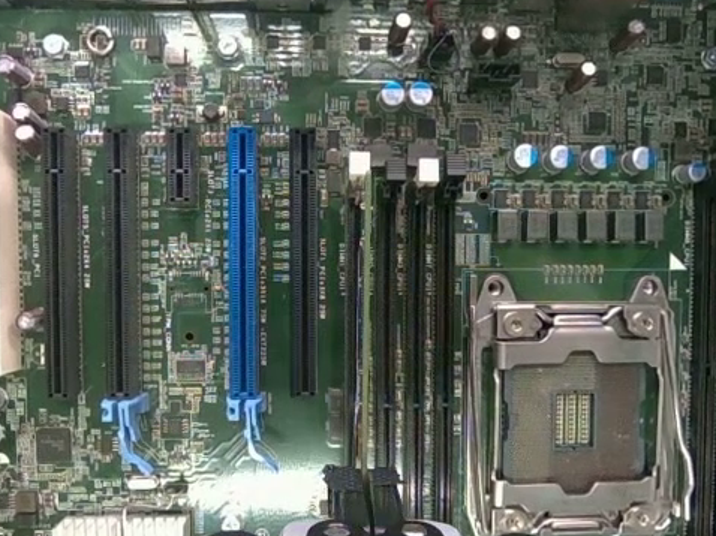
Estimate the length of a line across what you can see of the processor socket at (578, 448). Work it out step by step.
Physical size ≈ 8.3 cm
Endpoints: (577, 535), (581, 303)
Apparent size = √((581 - 577)² + (535 - 303)²) = 232 px
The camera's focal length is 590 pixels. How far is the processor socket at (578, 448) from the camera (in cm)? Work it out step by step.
Depth = focal length · physical size / apparent size = 590 · 8.3 / 232 = 21.1 cm
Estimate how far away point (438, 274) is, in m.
0.207
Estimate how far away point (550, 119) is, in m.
0.209
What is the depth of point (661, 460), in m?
0.212
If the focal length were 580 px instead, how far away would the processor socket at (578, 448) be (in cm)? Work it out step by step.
Depth = focal length · physical size / apparent size = 580 · 8.3 / 232 = 20.8 cm
